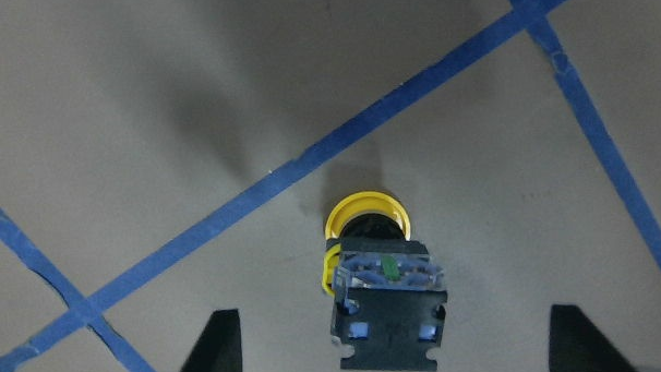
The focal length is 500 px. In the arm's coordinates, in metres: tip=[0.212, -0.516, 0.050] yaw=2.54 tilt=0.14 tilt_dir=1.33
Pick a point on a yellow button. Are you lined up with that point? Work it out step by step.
Yellow button: pixel (382, 282)
Spot straight below the gripper: (389, 311)
Offset right in the image: about -0.002 m
Offset up in the image: about 0.008 m
Image right, in the arm's axes = (cos(yaw), sin(yaw)) = (cos(2.54), sin(2.54)) = (-0.824, 0.566)
Image up, in the arm's axes = (-sin(yaw), cos(yaw)) = (-0.566, -0.824)
Move = offset right * image right + offset up * image up = -0.002 * (-0.824, 0.566) + 0.008 * (-0.566, -0.824) = (-0.003, -0.008) m
New position = tip + move = (0.212, -0.516) + (-0.003, -0.008) = (0.209, -0.524) m
Distance to move = sqrt((-0.003)^2 + (-0.008)^2) = 0.009 m
Lined up (within 0.02 m)? 0.009 < 0.02, so yes
